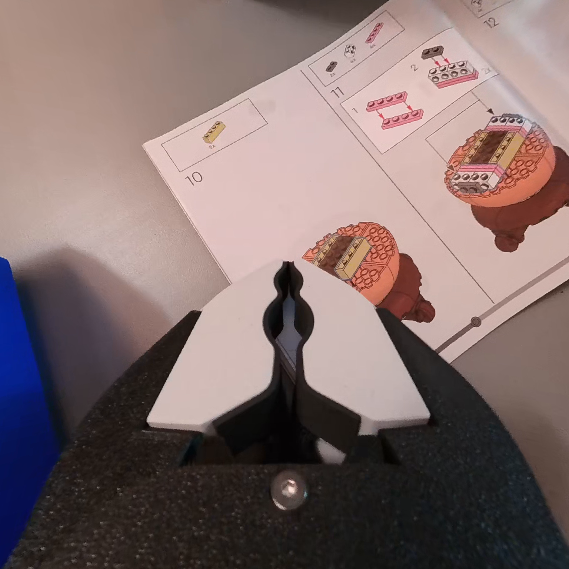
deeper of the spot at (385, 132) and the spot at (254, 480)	spot at (385, 132)
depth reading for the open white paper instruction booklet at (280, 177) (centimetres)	16
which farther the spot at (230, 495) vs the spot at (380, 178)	spot at (380, 178)
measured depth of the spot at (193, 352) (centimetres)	8
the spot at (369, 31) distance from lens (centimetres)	17
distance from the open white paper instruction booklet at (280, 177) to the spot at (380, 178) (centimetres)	5
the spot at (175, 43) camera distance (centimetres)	17
